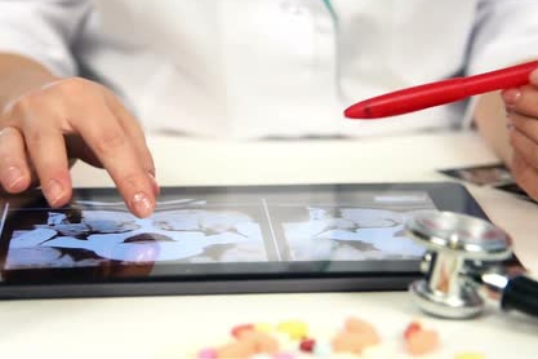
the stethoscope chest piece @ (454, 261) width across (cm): 3.7
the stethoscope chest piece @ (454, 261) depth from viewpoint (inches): 19.6
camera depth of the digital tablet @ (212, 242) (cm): 55.4
